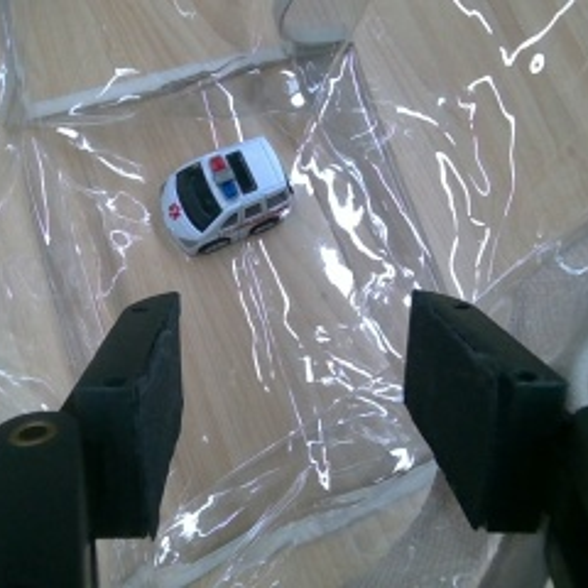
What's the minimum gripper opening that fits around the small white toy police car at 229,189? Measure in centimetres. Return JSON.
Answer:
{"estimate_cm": 5.8}
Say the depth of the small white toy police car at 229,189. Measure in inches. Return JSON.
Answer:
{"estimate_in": 9.4}
